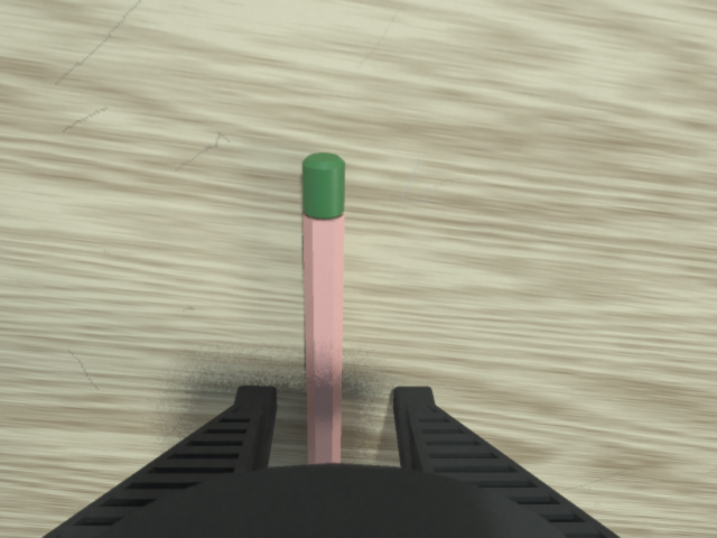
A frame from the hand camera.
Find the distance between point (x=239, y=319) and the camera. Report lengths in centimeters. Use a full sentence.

The estimated depth of point (x=239, y=319) from the camera is 11.8 cm.

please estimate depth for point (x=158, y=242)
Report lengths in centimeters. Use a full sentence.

The camera depth at point (x=158, y=242) is 10.9 cm.

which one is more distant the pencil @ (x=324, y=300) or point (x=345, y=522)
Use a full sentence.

Of the pencil @ (x=324, y=300) and point (x=345, y=522), the one with the larger depth is the pencil @ (x=324, y=300).

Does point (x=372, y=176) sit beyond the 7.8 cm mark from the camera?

yep

